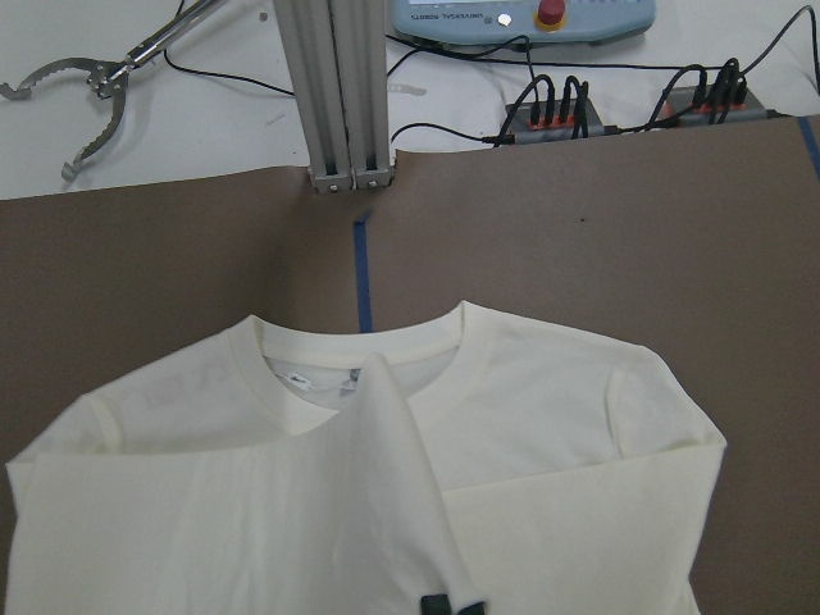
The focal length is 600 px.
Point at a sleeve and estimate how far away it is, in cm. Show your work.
Location: (654, 415)
Edges: (658, 356), (669, 448)
Apparent size = √((669 − 658)² + (448 − 356)²) = 93 px
Physical size ≈ 6.7 cm
Distance = focal length × physical size ÷ apparent size = 600 × 6.7 ÷ 93 = 43.2 cm
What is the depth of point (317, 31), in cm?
34.6
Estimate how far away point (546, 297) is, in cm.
46.9
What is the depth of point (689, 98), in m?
0.62
